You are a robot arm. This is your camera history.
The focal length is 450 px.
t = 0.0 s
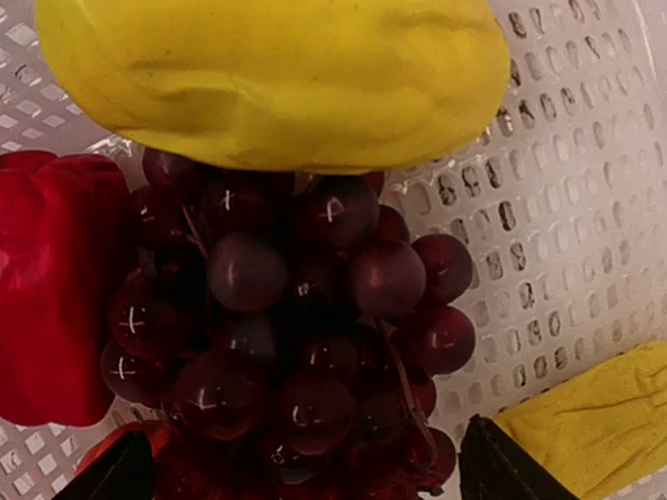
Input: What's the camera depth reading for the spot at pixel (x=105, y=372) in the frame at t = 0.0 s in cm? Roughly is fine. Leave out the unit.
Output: 11
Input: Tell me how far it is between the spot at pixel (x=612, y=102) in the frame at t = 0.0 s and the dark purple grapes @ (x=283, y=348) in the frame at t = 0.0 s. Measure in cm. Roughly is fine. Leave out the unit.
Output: 15
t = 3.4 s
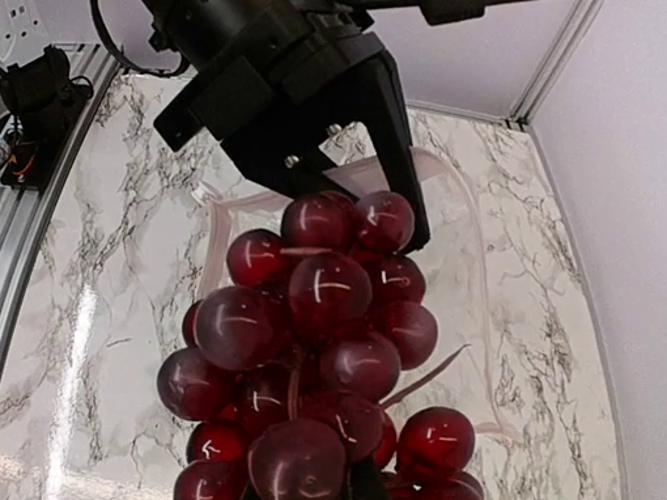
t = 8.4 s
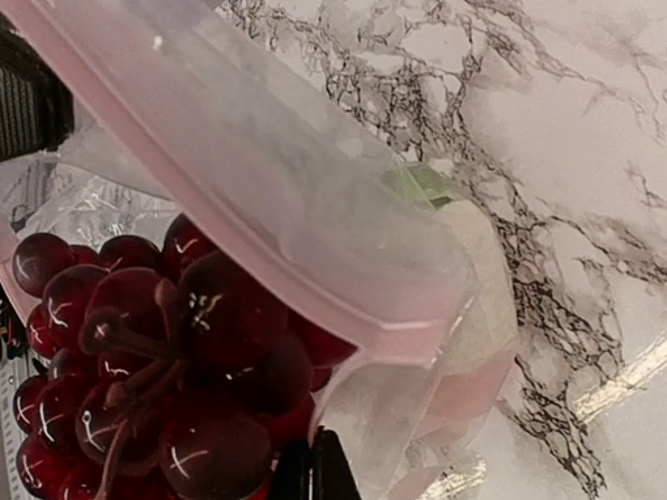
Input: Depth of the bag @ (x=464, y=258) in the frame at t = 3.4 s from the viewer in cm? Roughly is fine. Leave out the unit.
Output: 55
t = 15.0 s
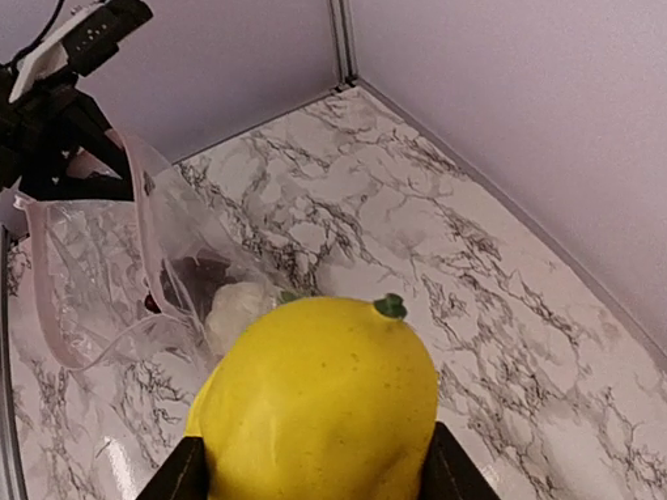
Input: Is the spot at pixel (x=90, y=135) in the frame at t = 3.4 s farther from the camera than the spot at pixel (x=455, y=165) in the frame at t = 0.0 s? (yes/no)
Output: yes
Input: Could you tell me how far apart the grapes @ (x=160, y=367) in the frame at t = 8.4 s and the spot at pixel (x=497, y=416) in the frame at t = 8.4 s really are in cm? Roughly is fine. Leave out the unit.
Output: 18
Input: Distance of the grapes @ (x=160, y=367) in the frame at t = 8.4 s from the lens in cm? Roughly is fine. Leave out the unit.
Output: 8
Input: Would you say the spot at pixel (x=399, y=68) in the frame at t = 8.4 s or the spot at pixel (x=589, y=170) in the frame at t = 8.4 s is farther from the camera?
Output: spot at pixel (x=399, y=68) in the frame at t = 8.4 s
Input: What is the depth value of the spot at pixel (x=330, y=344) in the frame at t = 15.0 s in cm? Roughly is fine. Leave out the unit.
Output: 8
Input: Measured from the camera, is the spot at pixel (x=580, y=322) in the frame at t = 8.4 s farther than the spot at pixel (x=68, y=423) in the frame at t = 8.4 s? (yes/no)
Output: yes
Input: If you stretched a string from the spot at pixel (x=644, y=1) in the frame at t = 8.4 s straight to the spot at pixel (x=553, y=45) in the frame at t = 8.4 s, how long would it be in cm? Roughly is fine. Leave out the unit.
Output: 8
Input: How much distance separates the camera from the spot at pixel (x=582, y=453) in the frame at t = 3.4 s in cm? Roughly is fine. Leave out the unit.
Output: 45
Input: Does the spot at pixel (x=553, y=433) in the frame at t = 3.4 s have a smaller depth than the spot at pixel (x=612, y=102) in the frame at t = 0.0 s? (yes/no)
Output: no
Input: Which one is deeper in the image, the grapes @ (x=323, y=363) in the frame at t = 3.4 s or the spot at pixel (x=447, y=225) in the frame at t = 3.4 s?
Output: spot at pixel (x=447, y=225) in the frame at t = 3.4 s
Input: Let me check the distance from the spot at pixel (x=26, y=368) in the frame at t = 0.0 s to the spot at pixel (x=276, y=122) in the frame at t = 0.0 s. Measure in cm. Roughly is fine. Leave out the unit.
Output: 10
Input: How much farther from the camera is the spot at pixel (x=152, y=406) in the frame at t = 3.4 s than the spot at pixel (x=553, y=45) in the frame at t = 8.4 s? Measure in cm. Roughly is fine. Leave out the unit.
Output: 14
